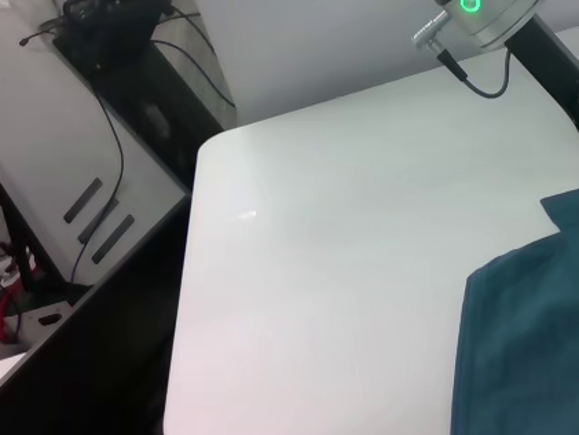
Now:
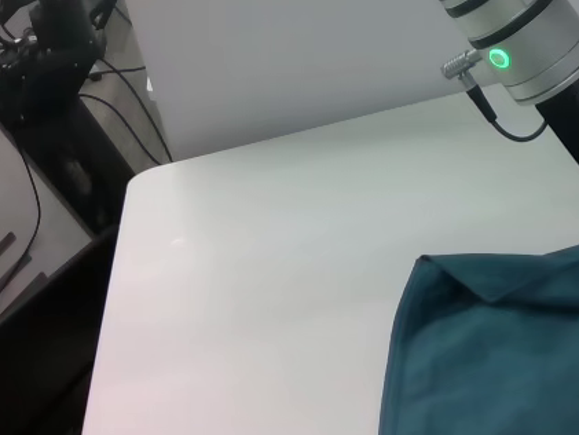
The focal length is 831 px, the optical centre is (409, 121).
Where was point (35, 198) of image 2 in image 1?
[116, 145]
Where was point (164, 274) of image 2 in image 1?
[236, 250]
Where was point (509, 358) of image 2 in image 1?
out of view
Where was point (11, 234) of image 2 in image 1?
[97, 180]
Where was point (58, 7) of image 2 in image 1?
out of view
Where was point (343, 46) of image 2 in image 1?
[403, 0]
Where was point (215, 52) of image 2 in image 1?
[274, 14]
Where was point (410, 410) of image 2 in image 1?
[483, 404]
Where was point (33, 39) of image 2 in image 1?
out of view
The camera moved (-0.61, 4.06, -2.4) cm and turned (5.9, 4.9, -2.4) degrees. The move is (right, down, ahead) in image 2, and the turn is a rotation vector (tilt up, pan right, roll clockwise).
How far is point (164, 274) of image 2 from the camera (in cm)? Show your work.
In image 1: (236, 250)
Lens distortion: small
With the camera's turn undone = (236, 250) rotated by (-5.9, -4.9, 2.4) degrees = (148, 334)
Shift in y = 334 - 274 = 60 px
Pixels from centre = 334 - 121 = 213 px
Depth = (focal length * move down - pixels from centre * move ahead) / shift = (831 * 4.06 - 213 * (-2.4)) / 60 = (3373.86 - (-511.2)) / 60 = 3885.06 / 60 = 64.8 cm
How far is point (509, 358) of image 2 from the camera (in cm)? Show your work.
In image 1: out of view, so can't triangulate
Depth by eye ~ 49.0 cm
